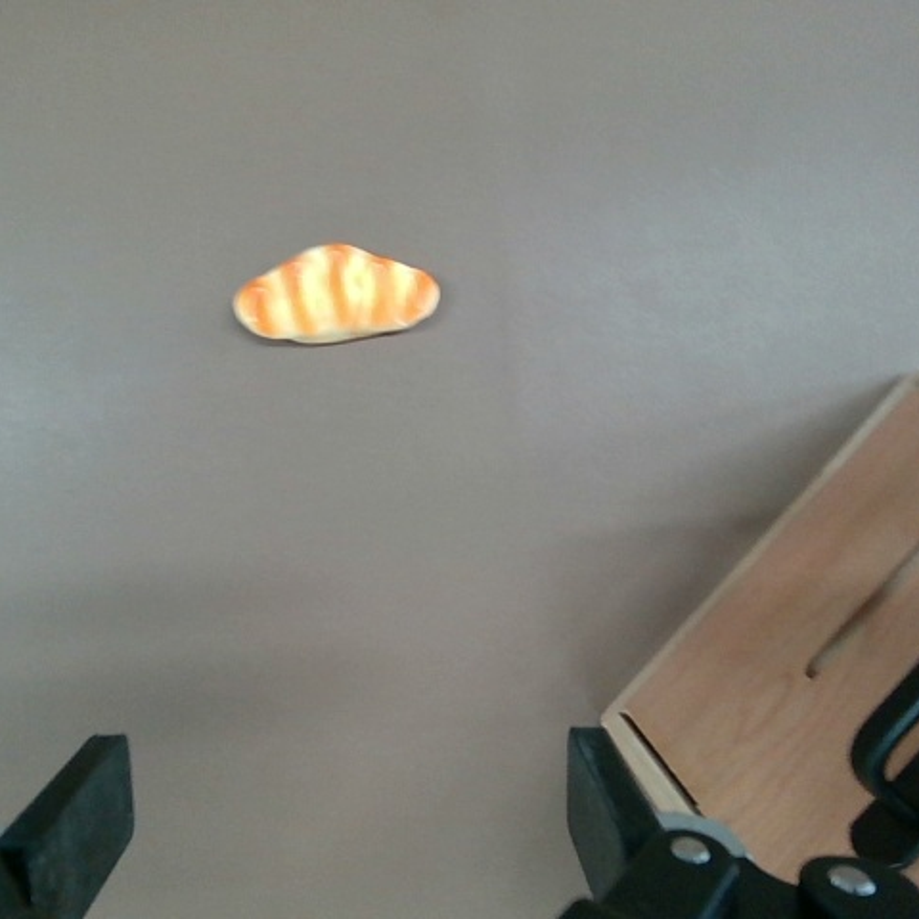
**Question:** Please say distance from gripper finger tip until the handle.
a. 149mm
b. 264mm
**Answer:** b

